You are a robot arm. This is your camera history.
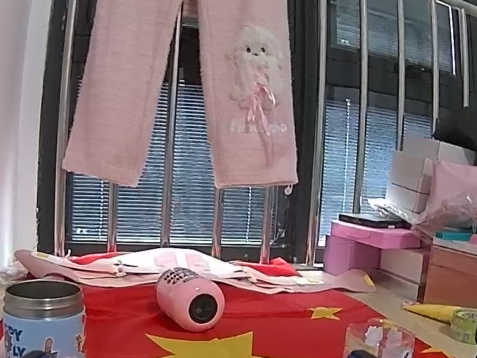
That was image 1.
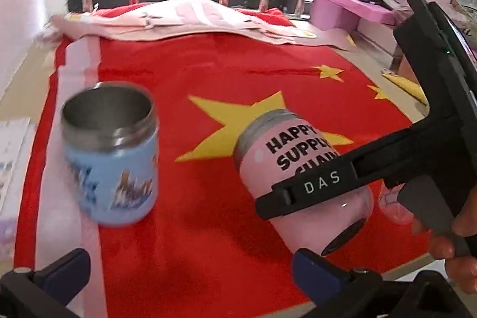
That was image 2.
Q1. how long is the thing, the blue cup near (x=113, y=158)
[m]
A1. 0.131 meters

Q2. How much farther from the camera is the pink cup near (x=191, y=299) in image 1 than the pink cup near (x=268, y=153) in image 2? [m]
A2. 0.412 meters

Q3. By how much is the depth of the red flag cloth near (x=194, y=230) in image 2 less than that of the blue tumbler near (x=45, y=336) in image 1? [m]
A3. 0.085 meters

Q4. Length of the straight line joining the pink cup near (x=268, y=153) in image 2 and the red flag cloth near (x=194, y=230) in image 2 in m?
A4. 0.110 meters

